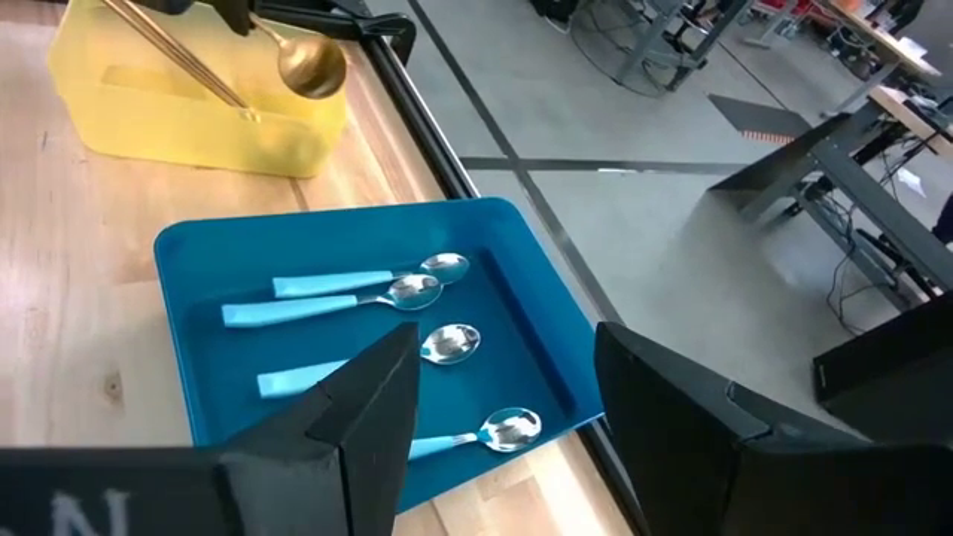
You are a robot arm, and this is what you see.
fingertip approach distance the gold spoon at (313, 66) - 29.9 cm
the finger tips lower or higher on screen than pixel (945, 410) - higher
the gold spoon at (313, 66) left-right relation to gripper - left
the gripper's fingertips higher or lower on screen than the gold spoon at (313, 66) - lower
